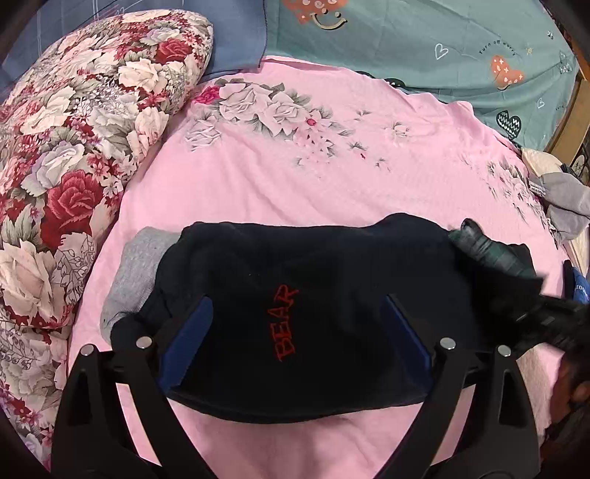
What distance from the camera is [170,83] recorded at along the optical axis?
230 millimetres

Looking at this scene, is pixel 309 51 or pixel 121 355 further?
pixel 309 51

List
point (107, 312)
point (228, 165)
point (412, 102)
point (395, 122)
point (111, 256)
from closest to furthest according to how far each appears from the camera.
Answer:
point (107, 312) < point (111, 256) < point (228, 165) < point (395, 122) < point (412, 102)

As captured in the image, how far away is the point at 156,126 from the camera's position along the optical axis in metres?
0.230

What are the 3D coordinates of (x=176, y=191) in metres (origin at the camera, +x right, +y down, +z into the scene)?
(-0.130, -0.047, 0.222)

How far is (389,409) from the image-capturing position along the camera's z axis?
4.93 inches

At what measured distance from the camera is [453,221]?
0.250 m

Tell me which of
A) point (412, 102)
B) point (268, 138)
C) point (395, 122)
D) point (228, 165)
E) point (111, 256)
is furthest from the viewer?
point (412, 102)

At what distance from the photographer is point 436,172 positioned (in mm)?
299

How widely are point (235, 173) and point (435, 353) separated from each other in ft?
0.799

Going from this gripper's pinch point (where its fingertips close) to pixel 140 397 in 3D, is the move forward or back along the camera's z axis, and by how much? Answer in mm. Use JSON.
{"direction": "back", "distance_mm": 87}

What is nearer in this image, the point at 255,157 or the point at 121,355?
the point at 121,355

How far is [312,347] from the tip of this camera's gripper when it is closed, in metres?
0.046

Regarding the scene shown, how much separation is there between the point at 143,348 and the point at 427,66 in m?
0.692

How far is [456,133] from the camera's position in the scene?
36.1cm

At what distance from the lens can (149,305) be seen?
4.91 inches

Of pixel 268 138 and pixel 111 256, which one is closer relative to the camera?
pixel 111 256

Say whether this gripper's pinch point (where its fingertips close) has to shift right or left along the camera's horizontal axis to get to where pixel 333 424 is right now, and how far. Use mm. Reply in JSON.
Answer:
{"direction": "right", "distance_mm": 29}

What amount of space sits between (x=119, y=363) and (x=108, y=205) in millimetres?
191

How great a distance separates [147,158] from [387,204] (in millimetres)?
311

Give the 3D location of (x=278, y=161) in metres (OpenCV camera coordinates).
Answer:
(-0.019, -0.086, 0.260)

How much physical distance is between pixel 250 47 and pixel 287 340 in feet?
1.605

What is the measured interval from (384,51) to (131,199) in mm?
592

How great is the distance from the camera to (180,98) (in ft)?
0.895

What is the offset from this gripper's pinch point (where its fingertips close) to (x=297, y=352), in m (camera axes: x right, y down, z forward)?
(0.002, 0.046, 0.010)

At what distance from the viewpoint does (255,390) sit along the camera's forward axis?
0.123 m

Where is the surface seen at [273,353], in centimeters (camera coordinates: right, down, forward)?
(-1.5, 8.1, 14.0)
